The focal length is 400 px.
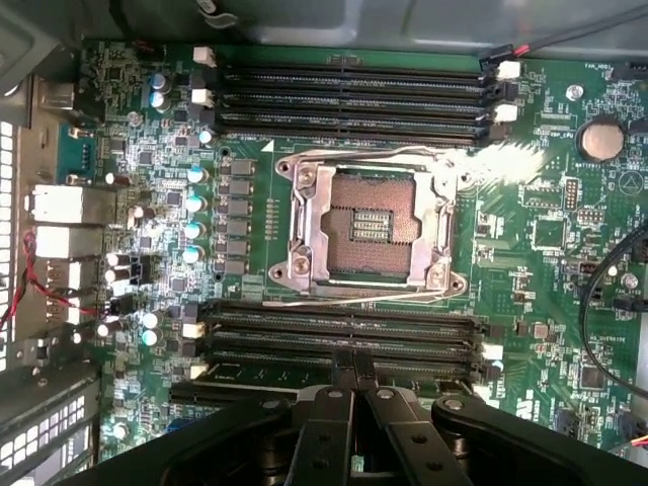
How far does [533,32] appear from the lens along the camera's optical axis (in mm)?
179

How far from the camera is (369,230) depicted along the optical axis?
207 mm

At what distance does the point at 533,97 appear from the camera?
0.201m

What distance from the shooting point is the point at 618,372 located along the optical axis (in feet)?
0.669

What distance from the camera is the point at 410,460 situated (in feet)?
0.248

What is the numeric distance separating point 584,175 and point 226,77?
0.190 meters

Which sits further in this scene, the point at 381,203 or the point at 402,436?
the point at 381,203

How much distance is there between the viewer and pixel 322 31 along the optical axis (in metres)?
0.196

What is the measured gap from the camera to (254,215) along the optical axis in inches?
8.26

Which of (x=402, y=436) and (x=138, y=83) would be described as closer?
(x=402, y=436)

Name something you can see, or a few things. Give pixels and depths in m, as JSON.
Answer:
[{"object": "square silver processor socket", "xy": [370, 217], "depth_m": 0.206}]

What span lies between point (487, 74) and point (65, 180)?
220mm

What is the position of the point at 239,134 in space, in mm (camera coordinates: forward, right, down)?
(209, -44, -59)

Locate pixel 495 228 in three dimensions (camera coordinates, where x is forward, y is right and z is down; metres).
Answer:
(0.204, 0.089, -0.010)

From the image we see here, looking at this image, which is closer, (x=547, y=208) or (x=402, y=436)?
(x=402, y=436)

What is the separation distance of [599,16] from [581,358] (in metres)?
0.160

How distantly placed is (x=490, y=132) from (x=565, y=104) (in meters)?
0.050

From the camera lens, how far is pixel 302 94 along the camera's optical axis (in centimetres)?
20.4
